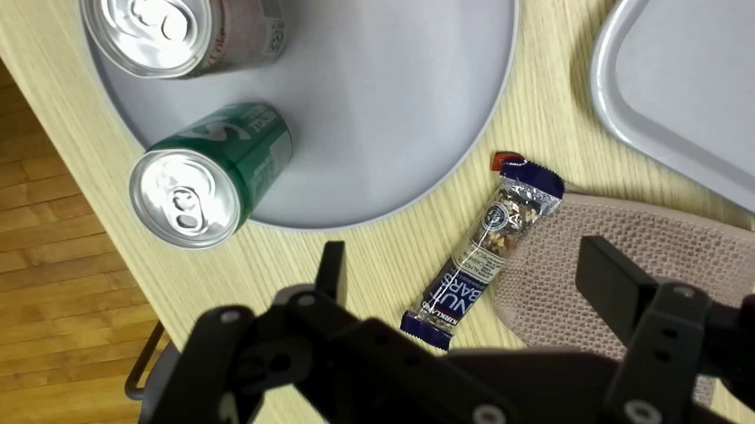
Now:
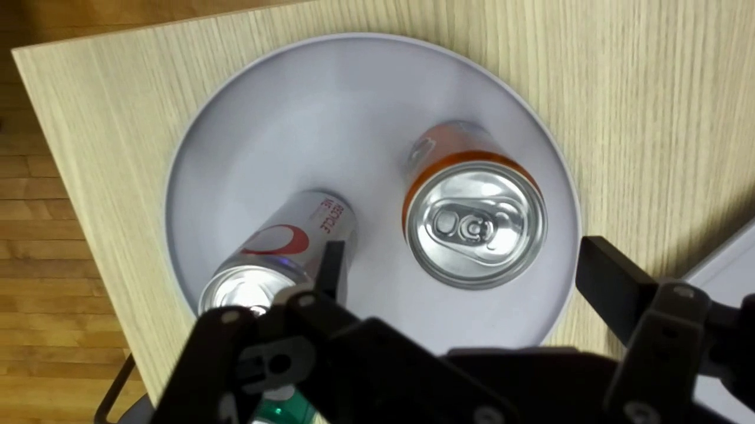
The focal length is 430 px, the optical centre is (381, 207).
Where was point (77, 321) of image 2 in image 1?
[102, 318]
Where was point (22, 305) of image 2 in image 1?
[47, 312]
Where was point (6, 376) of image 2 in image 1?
[47, 386]
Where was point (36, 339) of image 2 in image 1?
[67, 344]
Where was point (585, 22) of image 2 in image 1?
out of view
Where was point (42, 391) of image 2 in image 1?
[84, 395]
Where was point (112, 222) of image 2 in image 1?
[44, 69]
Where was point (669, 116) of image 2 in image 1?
out of view
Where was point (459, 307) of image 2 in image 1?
[409, 85]
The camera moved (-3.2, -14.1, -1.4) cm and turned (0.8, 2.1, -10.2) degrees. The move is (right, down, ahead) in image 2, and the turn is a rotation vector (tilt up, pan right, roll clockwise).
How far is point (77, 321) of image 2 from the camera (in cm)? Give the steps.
Match in image 1: (102, 318)
Lens distortion: small
With the camera's turn undone = (102, 318) rotated by (-0.8, -2.1, 10.2) degrees = (62, 273)
Disparity in y = 273 - 321 = -48 px
Pixels from centre = 273 - 207 = 66 px
Depth = (focal length * move down - pixels from centre * move ahead) / disparity = (430 * (-14.1) - 66 * (-1.4)) / (-48) = (-6063 - (-92.4)) / (-48) = -5970.6 / (-48) = 124.4 cm
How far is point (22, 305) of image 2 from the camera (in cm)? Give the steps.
Match in image 1: (47, 312)
Lens distortion: small
With the camera's turn undone = (47, 312) rotated by (-0.8, -2.1, 10.2) degrees = (6, 257)
Disparity in y = 257 - 305 = -48 px
Pixels from centre = 257 - 207 = 50 px
Depth = (focal length * move down - pixels from centre * move ahead) / disparity = (430 * (-14.1) - 50 * (-1.4)) / (-48) = (-6063 - (-70)) / (-48) = -5993 / (-48) = 124.9 cm
